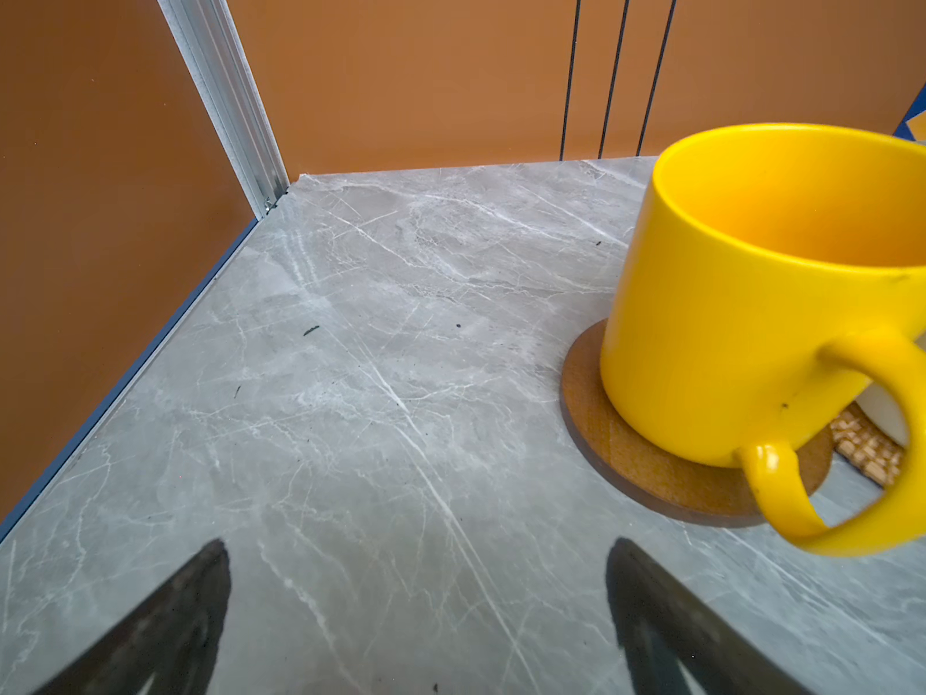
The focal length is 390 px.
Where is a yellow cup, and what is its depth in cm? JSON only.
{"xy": [812, 235], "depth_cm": 14.5}
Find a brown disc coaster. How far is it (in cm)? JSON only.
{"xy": [697, 493], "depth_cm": 15.6}
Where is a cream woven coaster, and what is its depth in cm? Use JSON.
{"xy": [863, 442], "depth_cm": 16.5}
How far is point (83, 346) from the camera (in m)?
0.300
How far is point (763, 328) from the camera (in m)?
0.106
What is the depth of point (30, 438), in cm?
27.0
